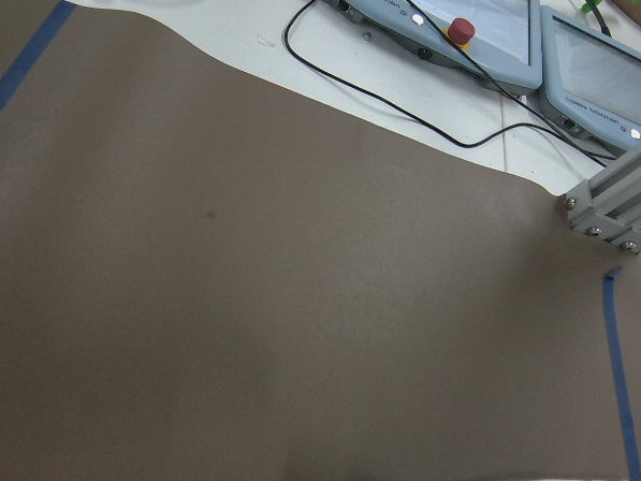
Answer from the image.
How much is the distance from the point at (487, 247) to the point at (391, 43)?
A: 349 mm
B: 511 mm
C: 747 mm
Answer:
A: 349 mm
I want to know how far the point at (287, 45) is from the camera.
A: 522 mm
B: 911 mm
C: 1589 mm
Answer:
A: 522 mm
How far away does the point at (487, 247) sit from the point where this was shot?
A: 570 mm
B: 334 mm
Answer:
B: 334 mm
what depth is the point at (543, 83) at
A: 632 mm
B: 292 mm
Answer:
A: 632 mm
The point at (433, 241) is how far from the point at (430, 250)? Roughly is fine.
Answer:
9 mm
does the point at (108, 334) sit closer to the lens than the point at (433, 241) does
A: Yes
B: No
Answer:
A: Yes
Which sits in front relative to the camera, the point at (430, 250) or the point at (391, 43)?
A: the point at (430, 250)
B: the point at (391, 43)
Answer:
A: the point at (430, 250)
